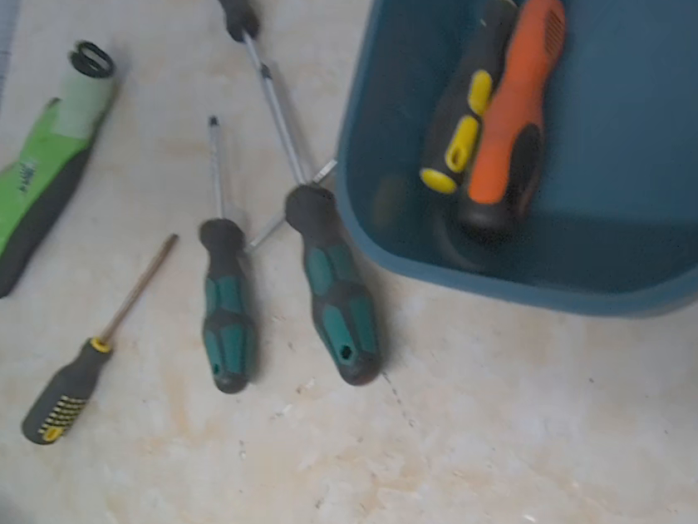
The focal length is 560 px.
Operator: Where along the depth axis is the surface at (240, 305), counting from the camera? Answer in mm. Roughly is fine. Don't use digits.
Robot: three hundred thirty-one millimetres
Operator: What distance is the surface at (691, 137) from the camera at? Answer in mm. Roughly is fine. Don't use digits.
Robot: two hundred twenty millimetres
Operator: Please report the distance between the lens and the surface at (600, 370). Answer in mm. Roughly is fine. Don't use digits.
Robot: two hundred nineteen millimetres
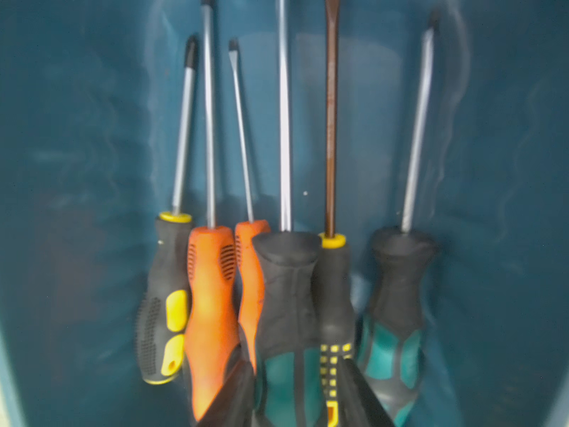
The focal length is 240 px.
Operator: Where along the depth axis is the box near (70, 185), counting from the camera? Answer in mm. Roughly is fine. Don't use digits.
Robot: eighty-seven millimetres
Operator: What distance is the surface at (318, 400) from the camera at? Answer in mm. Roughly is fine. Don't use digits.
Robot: eighty-five millimetres
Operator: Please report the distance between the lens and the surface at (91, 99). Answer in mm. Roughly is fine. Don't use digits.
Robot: ninety millimetres
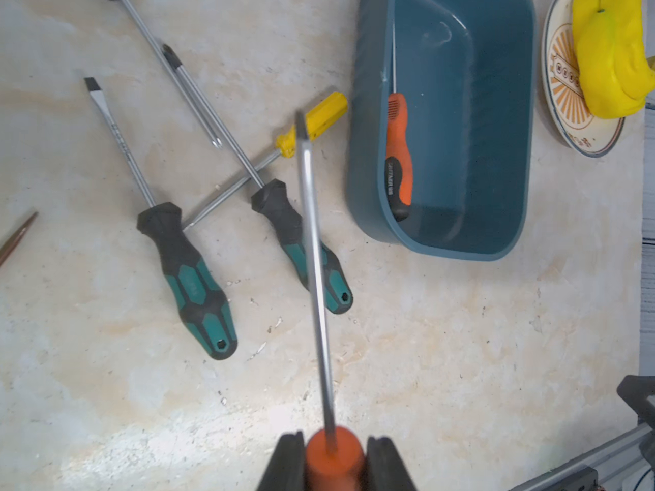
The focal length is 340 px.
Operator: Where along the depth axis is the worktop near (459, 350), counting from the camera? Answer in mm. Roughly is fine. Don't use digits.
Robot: three hundred fifty-nine millimetres
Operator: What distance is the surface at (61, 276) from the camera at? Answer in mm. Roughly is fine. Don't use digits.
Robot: one hundred ninety-eight millimetres
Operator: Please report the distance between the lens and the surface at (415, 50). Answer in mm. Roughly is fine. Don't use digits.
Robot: three hundred twenty-three millimetres
